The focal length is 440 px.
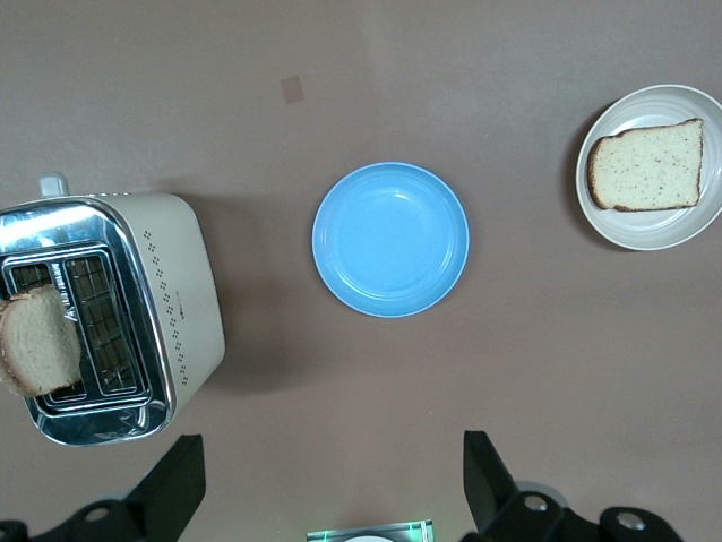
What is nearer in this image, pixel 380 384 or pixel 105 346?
pixel 105 346

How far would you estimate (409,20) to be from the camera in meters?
0.529

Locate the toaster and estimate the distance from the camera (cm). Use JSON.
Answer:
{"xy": [113, 310], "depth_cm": 44.0}

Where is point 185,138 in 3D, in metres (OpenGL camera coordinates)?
(-0.225, 0.169, -0.562)

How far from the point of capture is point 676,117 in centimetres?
53.4

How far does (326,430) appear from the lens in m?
0.639

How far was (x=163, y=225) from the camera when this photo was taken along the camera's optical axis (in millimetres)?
475

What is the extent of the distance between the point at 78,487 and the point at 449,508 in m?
0.570

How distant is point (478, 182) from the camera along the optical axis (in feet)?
1.853

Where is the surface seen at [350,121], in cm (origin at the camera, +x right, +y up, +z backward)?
(-1.3, 18.8, -55.3)

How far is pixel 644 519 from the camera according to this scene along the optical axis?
0.304 ft

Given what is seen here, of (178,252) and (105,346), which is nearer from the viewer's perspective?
(105,346)

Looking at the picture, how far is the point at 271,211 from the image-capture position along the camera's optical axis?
22.74 inches

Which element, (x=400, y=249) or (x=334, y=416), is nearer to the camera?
(x=400, y=249)

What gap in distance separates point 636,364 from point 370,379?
37.6 centimetres

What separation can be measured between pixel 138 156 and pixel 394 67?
346 millimetres

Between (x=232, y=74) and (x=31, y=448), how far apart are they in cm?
62.1

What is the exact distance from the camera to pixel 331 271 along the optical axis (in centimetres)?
57.5
